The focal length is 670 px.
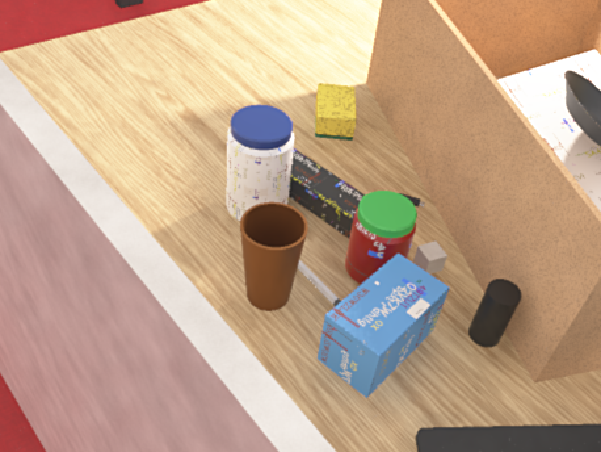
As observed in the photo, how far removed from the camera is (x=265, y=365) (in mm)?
721

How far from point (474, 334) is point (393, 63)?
455 millimetres

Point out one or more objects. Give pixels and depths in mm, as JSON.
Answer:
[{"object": "cube", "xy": [431, 258], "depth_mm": 821}, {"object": "jar", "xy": [259, 158], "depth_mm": 789}]

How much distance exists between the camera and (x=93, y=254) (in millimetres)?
406

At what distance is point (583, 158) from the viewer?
2.811 feet

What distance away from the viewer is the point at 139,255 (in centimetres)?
36.0

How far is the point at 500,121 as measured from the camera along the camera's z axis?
29.47 inches

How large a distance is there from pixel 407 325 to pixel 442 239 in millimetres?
238

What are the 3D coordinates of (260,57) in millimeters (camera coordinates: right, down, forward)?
(-68, -287, 1166)

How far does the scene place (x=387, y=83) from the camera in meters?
1.051

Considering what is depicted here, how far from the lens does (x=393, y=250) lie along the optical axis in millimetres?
761

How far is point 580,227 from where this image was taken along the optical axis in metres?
0.631

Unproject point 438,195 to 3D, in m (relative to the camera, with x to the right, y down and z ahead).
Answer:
(0.190, -0.042, 0.918)
